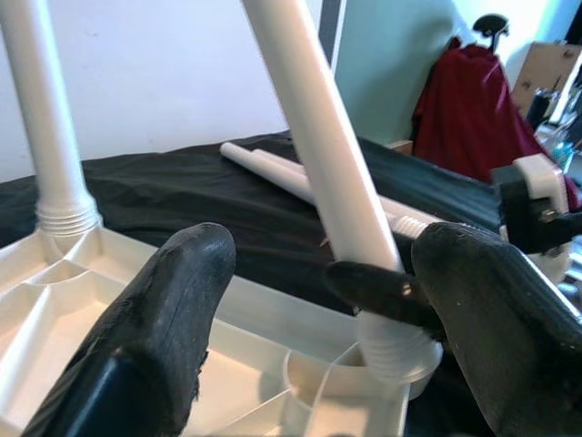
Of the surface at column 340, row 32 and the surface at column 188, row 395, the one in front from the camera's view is the surface at column 188, row 395.
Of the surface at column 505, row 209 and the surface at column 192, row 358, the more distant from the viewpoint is the surface at column 505, row 209.
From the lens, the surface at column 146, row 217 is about 0.49 metres away.
